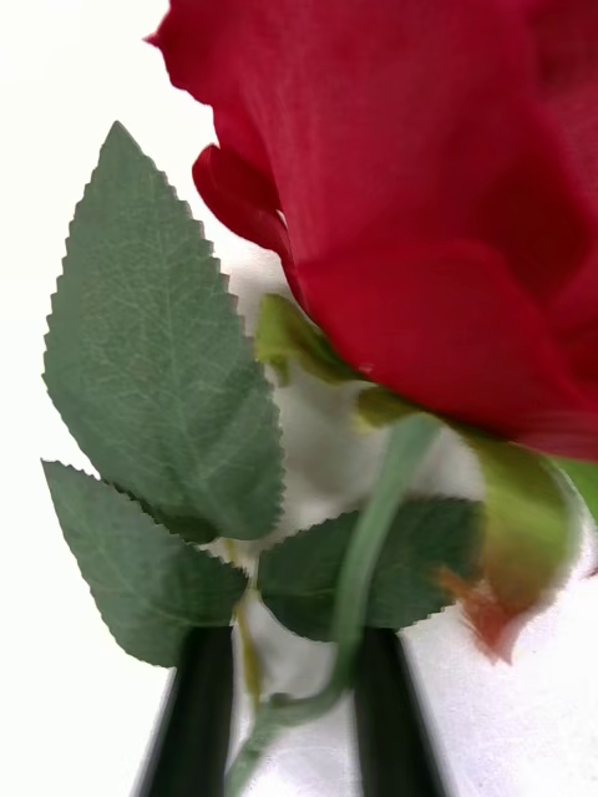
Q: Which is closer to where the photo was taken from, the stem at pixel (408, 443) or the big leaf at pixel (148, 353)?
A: The big leaf
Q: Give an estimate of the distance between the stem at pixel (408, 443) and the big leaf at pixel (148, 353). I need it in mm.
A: 54 millimetres
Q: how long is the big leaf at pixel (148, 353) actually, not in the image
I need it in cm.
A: 6.3 centimetres
